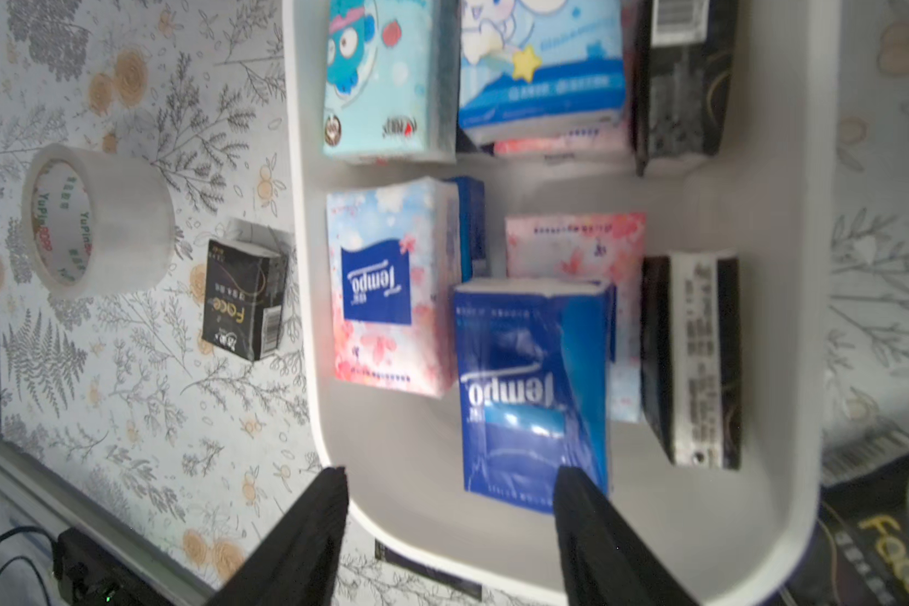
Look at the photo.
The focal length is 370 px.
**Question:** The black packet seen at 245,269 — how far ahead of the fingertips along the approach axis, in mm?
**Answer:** Looks like 135 mm.

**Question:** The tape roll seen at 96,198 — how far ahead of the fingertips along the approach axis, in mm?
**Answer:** Looks like 166 mm.

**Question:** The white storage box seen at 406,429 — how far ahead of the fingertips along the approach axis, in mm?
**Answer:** Looks like 69 mm.

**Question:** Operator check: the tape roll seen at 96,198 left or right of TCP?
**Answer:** That's left.

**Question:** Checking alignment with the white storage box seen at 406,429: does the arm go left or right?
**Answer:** Hmm, left.

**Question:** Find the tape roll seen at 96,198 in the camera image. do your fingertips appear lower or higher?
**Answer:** In the camera image, the fingertips appear lower than the tape roll seen at 96,198.

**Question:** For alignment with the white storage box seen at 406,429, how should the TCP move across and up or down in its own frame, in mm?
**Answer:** Go 23 mm left and 56 mm down.

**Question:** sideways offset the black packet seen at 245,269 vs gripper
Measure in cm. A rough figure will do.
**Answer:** That's 12 cm left.

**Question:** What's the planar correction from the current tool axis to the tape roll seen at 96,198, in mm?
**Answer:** The gripper should go 228 mm left and 25 mm up.

